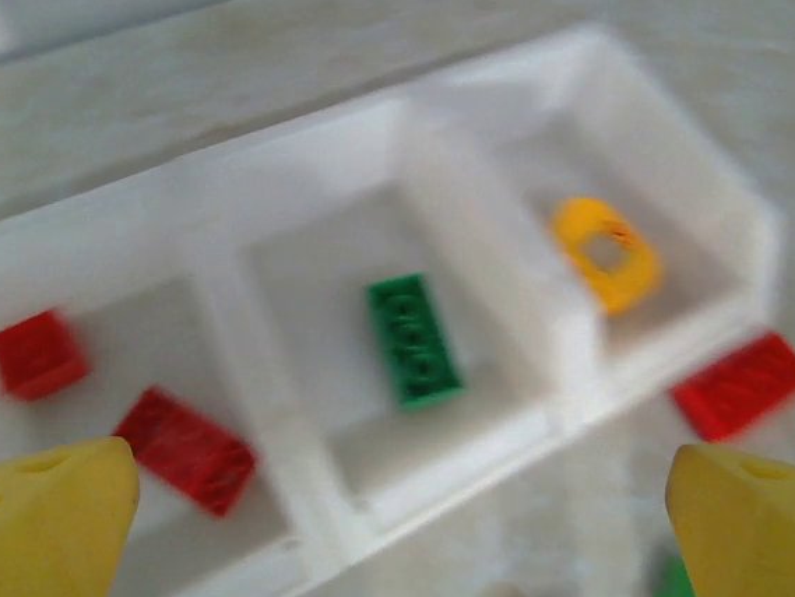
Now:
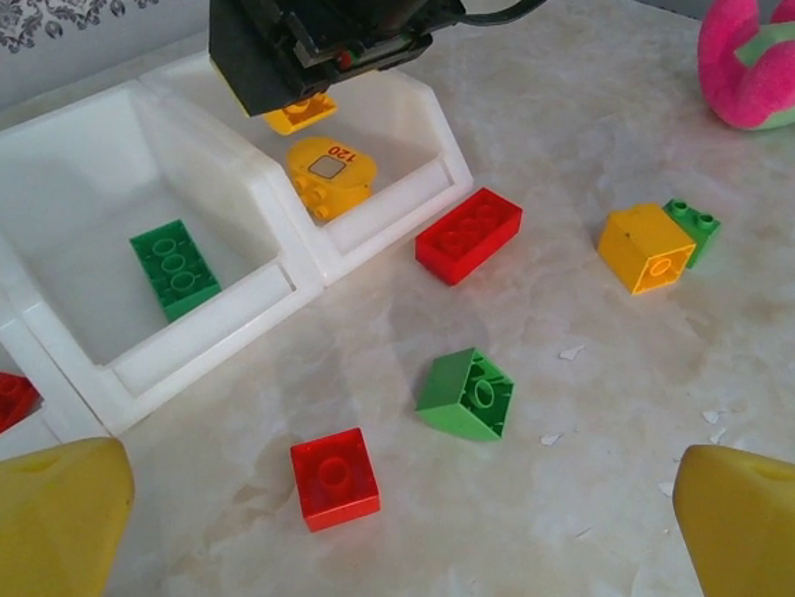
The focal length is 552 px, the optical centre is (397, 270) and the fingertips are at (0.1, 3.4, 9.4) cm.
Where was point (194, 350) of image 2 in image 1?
[442, 493]
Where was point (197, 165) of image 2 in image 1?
[474, 236]
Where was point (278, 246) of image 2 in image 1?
[558, 390]
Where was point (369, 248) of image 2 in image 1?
[640, 391]
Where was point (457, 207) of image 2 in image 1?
[740, 350]
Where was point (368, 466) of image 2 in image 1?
out of view
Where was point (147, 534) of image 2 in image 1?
out of view
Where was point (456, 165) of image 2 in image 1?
[761, 304]
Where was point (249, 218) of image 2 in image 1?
[527, 335]
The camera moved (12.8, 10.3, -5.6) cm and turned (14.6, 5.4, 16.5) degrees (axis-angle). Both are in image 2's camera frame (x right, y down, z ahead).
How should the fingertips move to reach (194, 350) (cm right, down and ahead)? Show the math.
Match in image 1: (442, 493)
Lens distortion: small
With the camera's turn undone = (442, 493) rotated by (-14.6, -5.4, -16.5) degrees = (485, 656)
Disparity in y = 656 - 350 = 306 px
Pixels from centre = 656 - 270 = 386 px
Depth = (focal length * move down - pixels from centre * move ahead) / disparity = (552 * 10.3 - 386 * (-5.6)) / 306 = (5685.6 - (-2161.6)) / 306 = 7847.2 / 306 = 25.6 cm
Right of the camera = (x - centre x) * depth / focal length = (194 - 397) * 25.6 / 552 = -9.4 cm
Down from the camera = (y - centre y) * depth / focal length = (350 - 270) * 25.6 / 552 = 3.7 cm
Offset = (right, down, depth) - fingertips = (-9.4, 3.7, 25.6) - (0.1, 3.4, 9.4) = (-9.5, 0.3, 16.2) cm
Between the fingers? no
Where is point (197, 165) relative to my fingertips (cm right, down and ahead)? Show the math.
Match in image 1: (474, 236)
Lens distortion: small
With the camera's turn undone = (474, 236) rotated by (-14.6, -5.4, -16.5) degrees = (430, 363)
Disparity in x = 430 - 197 = 233 px
Pixels from centre = 430 - 397 = 33 px
Depth = (focal length * move right - pixels from centre * move ahead) / disparity = (552 * 12.8 - 33 * (-5.6)) / 233 = (7065.6 - (-184.8)) / 233 = 7250.4 / 233 = 31.1 cm
Right of the camera = (x - centre x) * depth / focal length = (197 - 397) * 31.1 / 552 = -11.3 cm
Down from the camera = (y - centre y) * depth / focal length = (165 - 270) * 31.1 / 552 = -5.9 cm
Offset = (right, down, depth) - fingertips = (-11.3, -5.9, 31.1) - (0.1, 3.4, 9.4) = (-11.4, -9.3, 21.7) cm
Between the fingers? no
